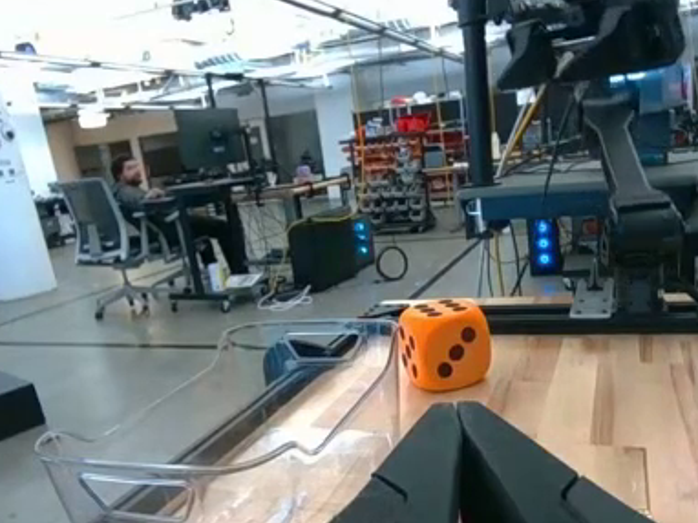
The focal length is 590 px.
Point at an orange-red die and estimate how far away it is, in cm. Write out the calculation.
Position in the image: (444, 339)
Edge pixels: (401, 348), (491, 341)
Span in the image = √((491 - 401)² + (348 - 341)²) = 90 px
Physical span ≈ 9.4 cm
Depth = focal length · physical span / span in the image = 590 · 9.4 / 90 = 61.6 cm
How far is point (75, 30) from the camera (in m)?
4.954
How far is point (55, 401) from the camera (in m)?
3.164
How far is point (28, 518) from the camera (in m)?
2.173
